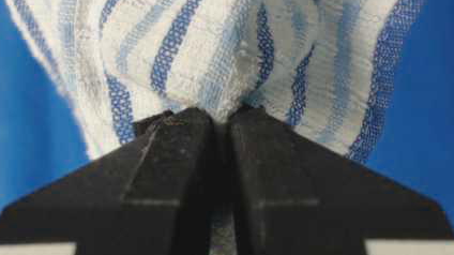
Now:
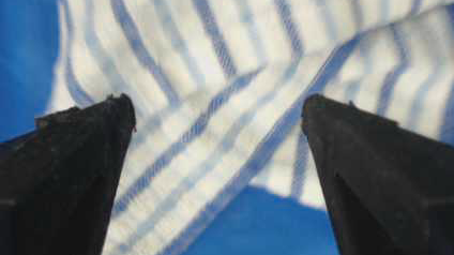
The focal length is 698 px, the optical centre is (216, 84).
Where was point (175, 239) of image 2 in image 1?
out of view
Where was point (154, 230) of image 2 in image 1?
out of view
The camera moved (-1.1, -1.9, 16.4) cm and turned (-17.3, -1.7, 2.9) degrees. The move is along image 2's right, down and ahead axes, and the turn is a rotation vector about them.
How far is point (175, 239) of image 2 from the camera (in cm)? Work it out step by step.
In image 1: out of view, so can't triangulate
Depth by eye ≈ 29.1 cm
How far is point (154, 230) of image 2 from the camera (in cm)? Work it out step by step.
In image 1: out of view, so can't triangulate
Depth by eye ≈ 29.0 cm
